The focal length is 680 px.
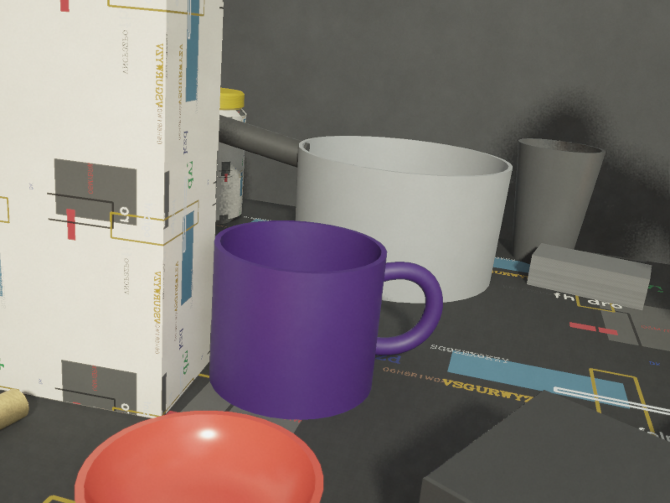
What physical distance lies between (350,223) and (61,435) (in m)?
0.248

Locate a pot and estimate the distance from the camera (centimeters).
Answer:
(397, 203), 47.2 centimeters

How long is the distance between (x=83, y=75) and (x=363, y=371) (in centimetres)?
19.1

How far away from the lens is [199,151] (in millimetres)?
323

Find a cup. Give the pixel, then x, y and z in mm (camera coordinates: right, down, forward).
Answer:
(552, 193), at (186, -50, 583)

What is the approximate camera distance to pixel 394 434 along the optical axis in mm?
329

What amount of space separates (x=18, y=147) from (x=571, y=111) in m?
0.623

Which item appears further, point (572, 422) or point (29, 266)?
point (29, 266)

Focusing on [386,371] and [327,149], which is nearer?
[386,371]

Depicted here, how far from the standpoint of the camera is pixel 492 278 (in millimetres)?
566

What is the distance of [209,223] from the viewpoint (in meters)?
0.351

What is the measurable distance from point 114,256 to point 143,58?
8.7cm

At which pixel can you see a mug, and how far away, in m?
[304,317], 0.318 m

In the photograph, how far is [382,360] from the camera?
0.404 metres

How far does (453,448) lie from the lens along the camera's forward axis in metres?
0.322

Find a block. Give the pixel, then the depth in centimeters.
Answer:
(590, 276), 53.6 centimeters

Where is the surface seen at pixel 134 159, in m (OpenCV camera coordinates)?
(-0.084, -0.039, 0.287)

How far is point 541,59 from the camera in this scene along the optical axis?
75.3 centimetres

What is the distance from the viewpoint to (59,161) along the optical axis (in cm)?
29.4

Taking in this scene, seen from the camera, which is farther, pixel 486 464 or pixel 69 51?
pixel 69 51

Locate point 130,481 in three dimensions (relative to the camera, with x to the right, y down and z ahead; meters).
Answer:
(-0.080, 0.090, 0.266)
